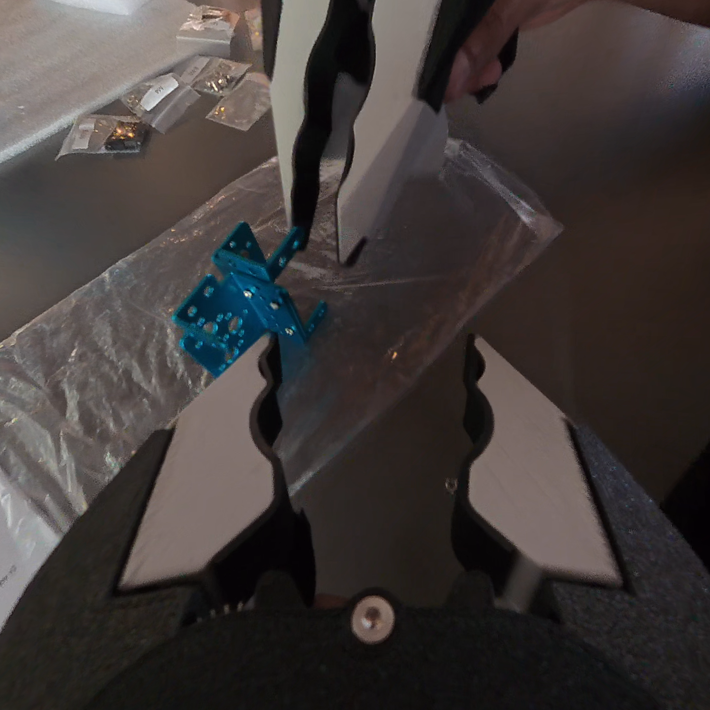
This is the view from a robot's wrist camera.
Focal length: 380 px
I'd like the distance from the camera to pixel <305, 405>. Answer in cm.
Roughly 18.4 cm from the viewpoint.

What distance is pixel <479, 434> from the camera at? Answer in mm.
It's 102 mm away.

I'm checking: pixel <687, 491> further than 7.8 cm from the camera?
Yes

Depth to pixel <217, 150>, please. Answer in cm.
I'd say 27.3 cm.

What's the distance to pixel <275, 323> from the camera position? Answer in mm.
183 mm from the camera.

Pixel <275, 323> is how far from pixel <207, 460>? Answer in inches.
It comes to 4.3 in.

